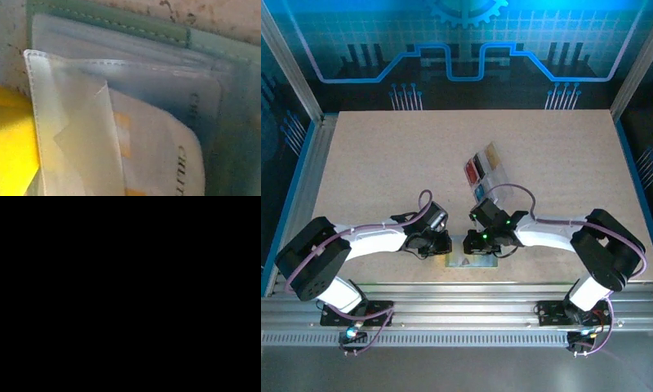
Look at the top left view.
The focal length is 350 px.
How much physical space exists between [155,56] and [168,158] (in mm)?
26

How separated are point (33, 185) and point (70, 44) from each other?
0.216 feet

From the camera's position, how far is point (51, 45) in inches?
4.45

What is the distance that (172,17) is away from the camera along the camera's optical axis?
89mm

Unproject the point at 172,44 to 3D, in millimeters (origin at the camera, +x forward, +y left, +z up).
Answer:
(89, -11, 14)

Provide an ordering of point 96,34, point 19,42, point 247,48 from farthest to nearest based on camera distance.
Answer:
point 19,42 → point 96,34 → point 247,48

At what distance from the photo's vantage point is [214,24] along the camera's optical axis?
8.2 centimetres

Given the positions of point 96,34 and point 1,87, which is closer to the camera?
point 96,34

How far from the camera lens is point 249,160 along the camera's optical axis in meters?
0.083

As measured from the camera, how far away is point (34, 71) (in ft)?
0.364

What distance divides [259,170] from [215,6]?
4.0 cm

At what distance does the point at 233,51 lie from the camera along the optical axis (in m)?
0.080

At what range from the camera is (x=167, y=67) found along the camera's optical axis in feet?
0.292

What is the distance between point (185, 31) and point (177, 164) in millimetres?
32

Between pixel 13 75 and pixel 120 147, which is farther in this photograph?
pixel 13 75

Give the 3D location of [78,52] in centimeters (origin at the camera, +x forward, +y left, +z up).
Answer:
(10.6, 1.5, 1.3)

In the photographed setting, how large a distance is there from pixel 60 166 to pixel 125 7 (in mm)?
54

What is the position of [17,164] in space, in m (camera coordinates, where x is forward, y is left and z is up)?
(0.107, 0.034, -0.020)

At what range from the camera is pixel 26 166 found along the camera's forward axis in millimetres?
112

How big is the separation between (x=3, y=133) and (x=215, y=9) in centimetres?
6.5

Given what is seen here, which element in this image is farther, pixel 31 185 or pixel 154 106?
pixel 31 185

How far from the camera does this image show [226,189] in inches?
3.52

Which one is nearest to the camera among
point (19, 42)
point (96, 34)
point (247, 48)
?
point (247, 48)
